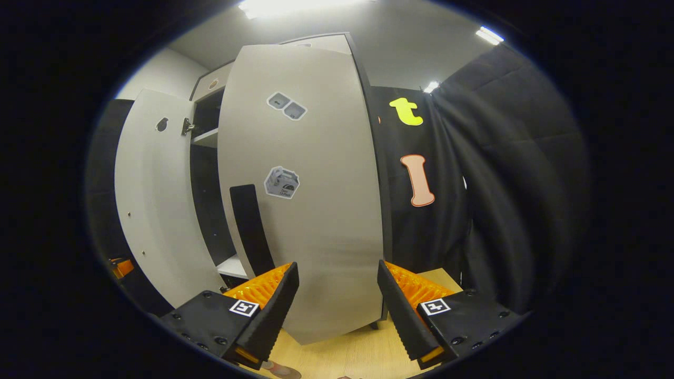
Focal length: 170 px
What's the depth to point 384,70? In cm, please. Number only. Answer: 108.7
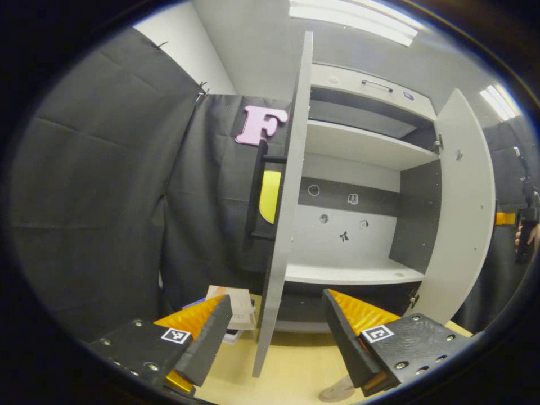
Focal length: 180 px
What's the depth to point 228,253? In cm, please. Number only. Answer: 105.5
